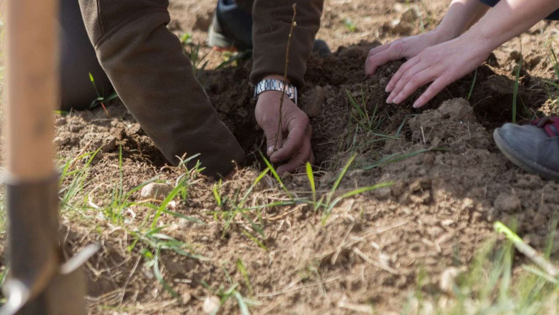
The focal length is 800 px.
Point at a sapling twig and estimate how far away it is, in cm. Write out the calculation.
Position in the image: (285, 74)
Edge pixels: (275, 150), (295, 3)
Size in pixels = √((295 - 275)² + (150 - 3)²) = 148 px
True size ≈ 20.4 cm
Depth = focal length · true size / size in pixels = 800 · 20.4 / 148 = 110.3 cm
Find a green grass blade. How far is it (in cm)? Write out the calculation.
Position in the image: (397, 158)
Edge pixels: (363, 167), (444, 149)
Size in pixels = √((444 - 363)² + (167 - 149)²) = 83 px
True size ≈ 11.5 cm
Depth = focal length · true size / size in pixels = 800 · 11.5 / 83 = 110.8 cm
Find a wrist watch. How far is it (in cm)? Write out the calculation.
Position in the image: (276, 87)
Edge pixels: (255, 86), (296, 91)
Size in pixels = √((296 - 255)² + (91 - 86)²) = 41 px
True size ≈ 6.7 cm
Depth = focal length · true size / size in pixels = 800 · 6.7 / 41 = 130.7 cm
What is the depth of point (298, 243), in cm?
100.6
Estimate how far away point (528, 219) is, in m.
0.998
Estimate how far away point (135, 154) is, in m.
1.268
